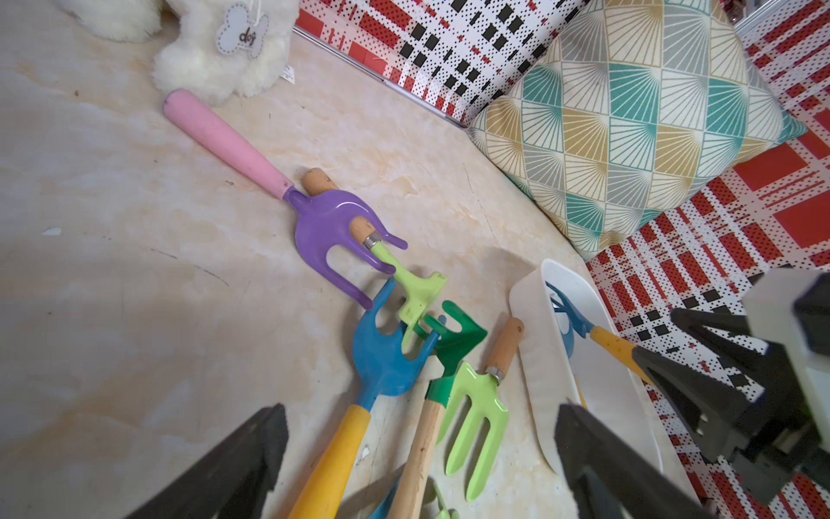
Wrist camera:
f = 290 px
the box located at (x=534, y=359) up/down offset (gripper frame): down: 16.9 cm
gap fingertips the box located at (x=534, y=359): 29.0 cm
